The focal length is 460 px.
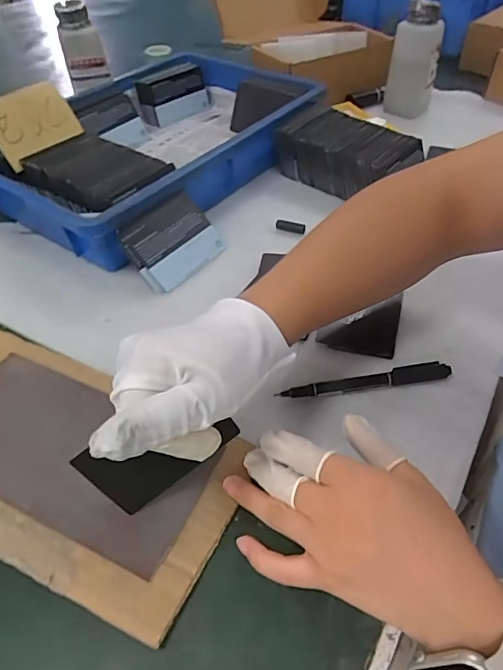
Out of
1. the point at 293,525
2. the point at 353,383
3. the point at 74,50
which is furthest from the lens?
the point at 74,50

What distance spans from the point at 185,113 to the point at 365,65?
0.255 metres

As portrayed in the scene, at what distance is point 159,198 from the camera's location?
1.463 ft

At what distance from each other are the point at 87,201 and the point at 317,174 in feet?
0.796

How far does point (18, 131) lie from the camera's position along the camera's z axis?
504 millimetres

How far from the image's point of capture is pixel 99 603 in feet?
0.801

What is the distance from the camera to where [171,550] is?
0.859ft

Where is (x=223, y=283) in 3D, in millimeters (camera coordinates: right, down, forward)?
(-26, -46, 444)

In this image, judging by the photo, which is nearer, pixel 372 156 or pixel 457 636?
pixel 457 636

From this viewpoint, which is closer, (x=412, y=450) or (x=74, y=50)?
(x=412, y=450)

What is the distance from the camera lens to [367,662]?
0.730 ft

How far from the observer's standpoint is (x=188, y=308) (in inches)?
16.74

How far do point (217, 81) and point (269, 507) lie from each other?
1.989ft

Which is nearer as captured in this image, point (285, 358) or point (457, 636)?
point (457, 636)

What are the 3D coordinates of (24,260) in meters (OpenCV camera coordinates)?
(-0.213, -0.068, 0.463)

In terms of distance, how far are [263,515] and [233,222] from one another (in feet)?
1.080

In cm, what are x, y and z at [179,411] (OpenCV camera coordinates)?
(-3.3, 3.6, 21.2)

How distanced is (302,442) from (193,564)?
0.095 m

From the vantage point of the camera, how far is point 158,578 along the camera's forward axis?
252 mm

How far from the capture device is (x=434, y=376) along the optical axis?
1.117 feet

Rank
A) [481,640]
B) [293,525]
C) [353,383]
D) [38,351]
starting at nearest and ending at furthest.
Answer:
[481,640], [293,525], [353,383], [38,351]

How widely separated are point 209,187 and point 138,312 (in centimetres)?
16.9

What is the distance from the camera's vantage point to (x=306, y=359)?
359 mm
